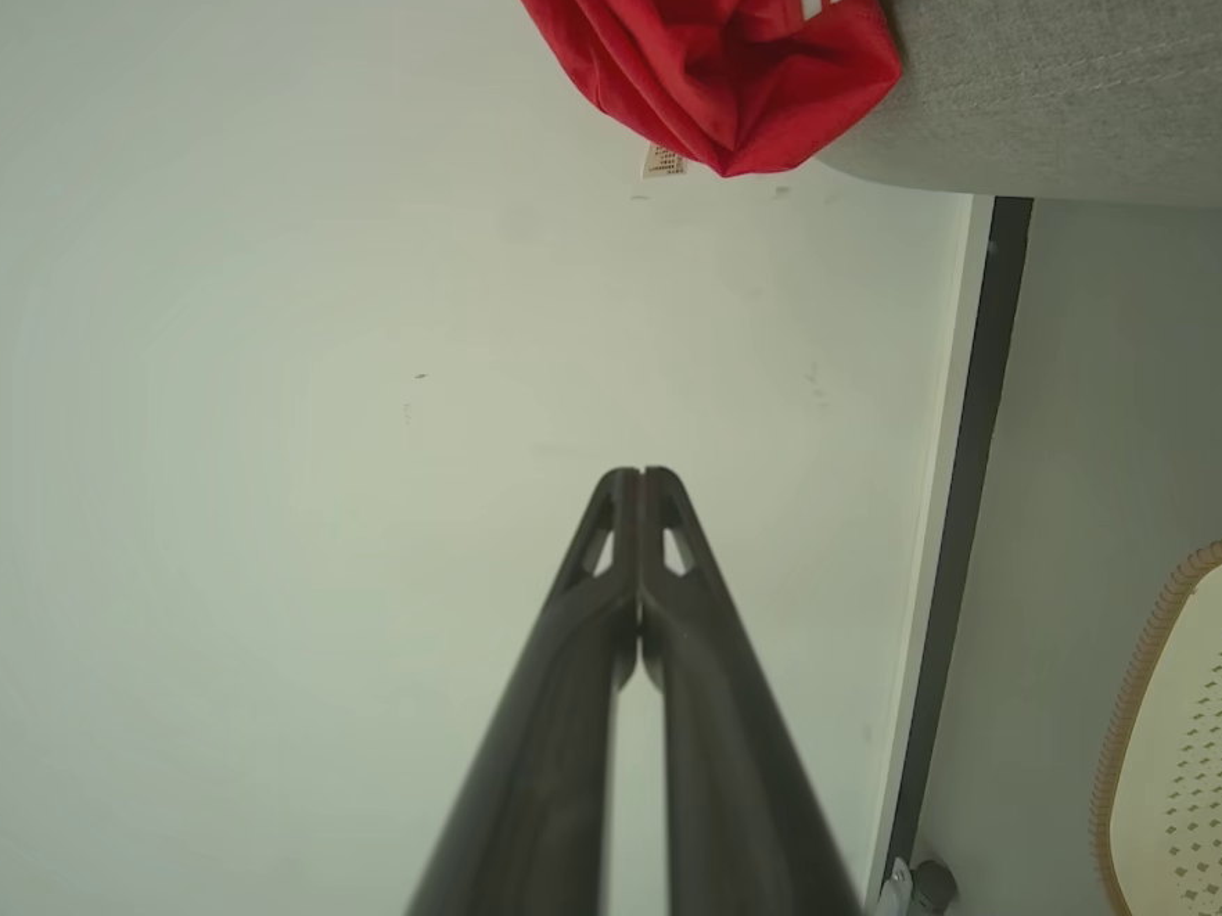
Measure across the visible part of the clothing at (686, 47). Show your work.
Actual span ≈ 12.9 cm
Edge pixels: (550, 47), (894, 47)
Apparent span = 894 − 550 = 344 px
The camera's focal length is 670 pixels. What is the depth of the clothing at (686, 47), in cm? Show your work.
Depth = focal length × actual span / apparent span = 670 × 12.9 / 344 = 25.1 cm
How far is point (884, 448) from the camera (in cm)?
73.5
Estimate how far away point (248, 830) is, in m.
0.848
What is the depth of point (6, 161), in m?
0.508
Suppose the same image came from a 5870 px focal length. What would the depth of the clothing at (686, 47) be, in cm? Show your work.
Depth = focal length × actual span / apparent span = 5870 × 12.9 / 344 = 220.1 cm
